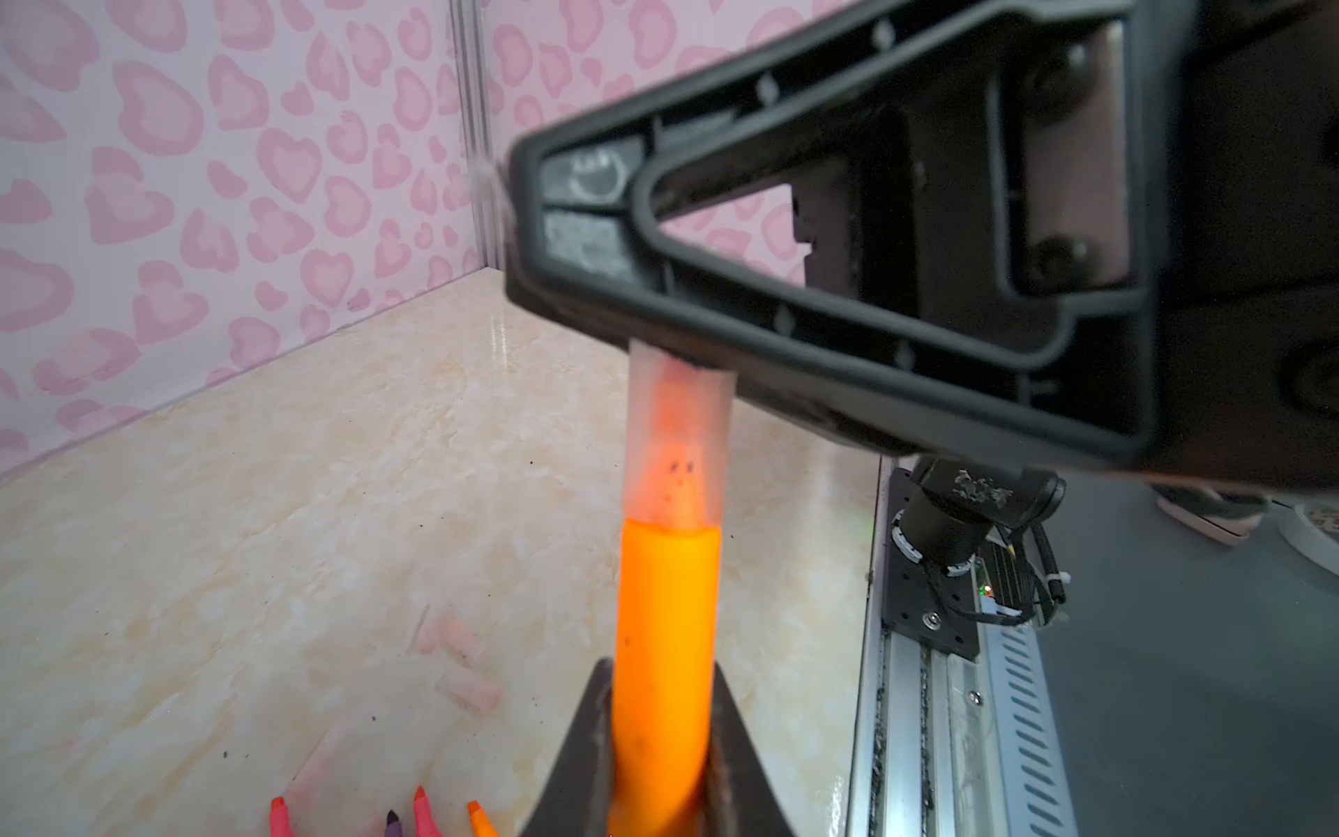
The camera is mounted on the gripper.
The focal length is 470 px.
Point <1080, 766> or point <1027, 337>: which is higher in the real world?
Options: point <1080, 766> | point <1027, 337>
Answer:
point <1027, 337>
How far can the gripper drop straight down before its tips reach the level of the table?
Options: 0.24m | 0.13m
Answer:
0.24m
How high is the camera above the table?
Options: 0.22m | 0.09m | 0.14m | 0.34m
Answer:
0.34m
